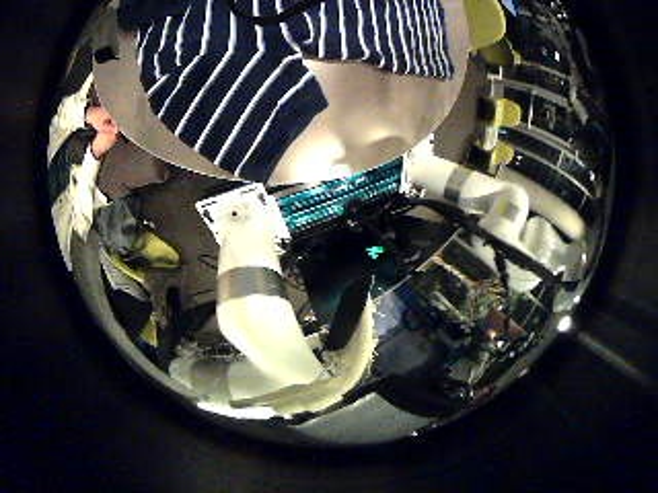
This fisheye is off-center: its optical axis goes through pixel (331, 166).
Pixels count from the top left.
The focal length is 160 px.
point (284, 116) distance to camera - 6.4 in
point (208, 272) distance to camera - 37.5 in
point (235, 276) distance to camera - 5.3 in
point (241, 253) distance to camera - 6.6 in
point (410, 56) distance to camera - 8.2 in
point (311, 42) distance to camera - 5.4 in
